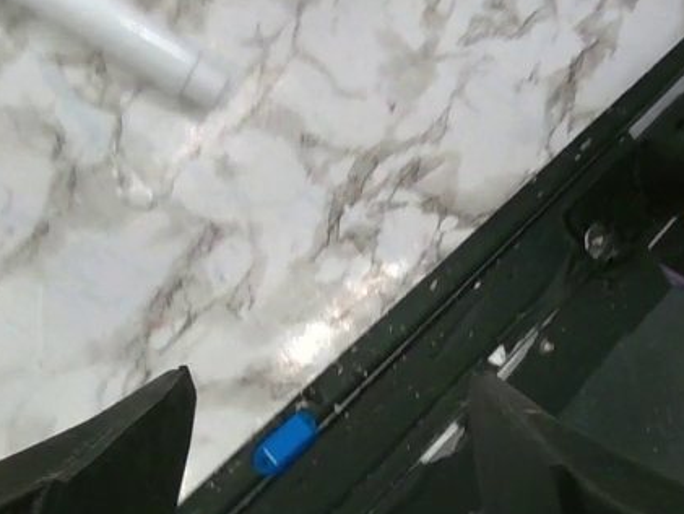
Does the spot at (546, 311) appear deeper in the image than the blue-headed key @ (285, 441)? yes
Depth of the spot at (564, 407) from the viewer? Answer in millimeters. 479 mm
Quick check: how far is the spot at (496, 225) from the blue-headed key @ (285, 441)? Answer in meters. 0.223 m
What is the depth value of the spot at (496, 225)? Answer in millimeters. 479 mm
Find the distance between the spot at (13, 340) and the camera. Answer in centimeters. 34.9 cm
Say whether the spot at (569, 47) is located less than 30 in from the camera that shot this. yes
